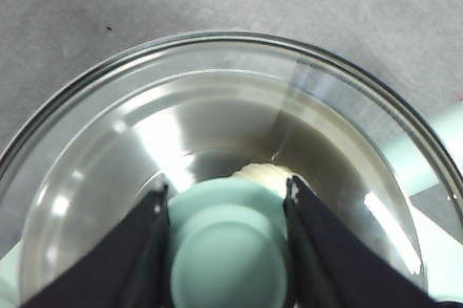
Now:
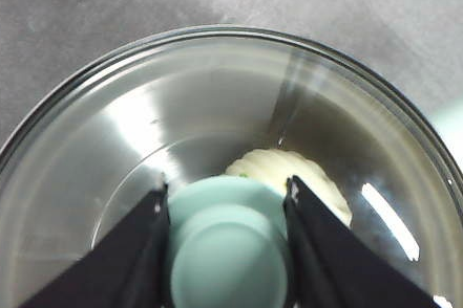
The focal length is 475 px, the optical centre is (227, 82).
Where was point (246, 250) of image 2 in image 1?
moved
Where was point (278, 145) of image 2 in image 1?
[271, 160]
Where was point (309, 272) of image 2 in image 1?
on the gripper
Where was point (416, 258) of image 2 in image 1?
hidden
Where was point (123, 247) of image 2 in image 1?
on the gripper
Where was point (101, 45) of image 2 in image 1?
hidden
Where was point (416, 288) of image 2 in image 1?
on the gripper
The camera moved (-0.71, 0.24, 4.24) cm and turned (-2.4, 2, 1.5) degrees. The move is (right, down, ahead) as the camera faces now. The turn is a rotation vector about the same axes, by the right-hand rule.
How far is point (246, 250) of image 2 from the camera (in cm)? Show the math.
In image 1: it moved, so can't triangulate
Estimated depth ≈ 10.1 cm
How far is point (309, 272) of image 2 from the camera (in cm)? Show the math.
In image 1: it moves with the camera, so can't triangulate
Estimated depth ≈ 9.6 cm
